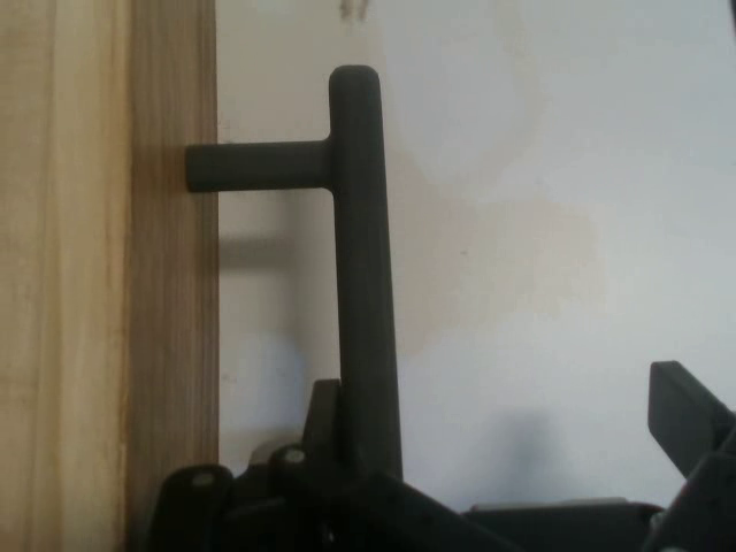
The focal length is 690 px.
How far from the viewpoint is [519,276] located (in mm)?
265

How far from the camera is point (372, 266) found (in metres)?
0.167

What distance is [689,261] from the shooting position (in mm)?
269

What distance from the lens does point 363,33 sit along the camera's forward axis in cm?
28.3

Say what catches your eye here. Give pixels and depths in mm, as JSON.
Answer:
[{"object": "handle", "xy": [366, 265], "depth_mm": 167}]

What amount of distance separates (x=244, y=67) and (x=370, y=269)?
14.6 cm

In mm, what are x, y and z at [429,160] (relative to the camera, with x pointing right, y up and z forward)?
(24, 45, 274)

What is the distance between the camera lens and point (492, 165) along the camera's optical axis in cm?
27.4

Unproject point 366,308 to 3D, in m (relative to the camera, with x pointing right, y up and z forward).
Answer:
(-0.001, -0.008, 0.165)

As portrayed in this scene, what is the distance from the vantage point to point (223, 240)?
0.263m

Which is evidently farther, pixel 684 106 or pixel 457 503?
pixel 684 106

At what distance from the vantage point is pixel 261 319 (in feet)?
0.847

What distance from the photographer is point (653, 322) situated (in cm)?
26.3

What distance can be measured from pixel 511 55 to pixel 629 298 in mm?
108

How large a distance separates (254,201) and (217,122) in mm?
35

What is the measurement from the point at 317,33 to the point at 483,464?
0.588ft
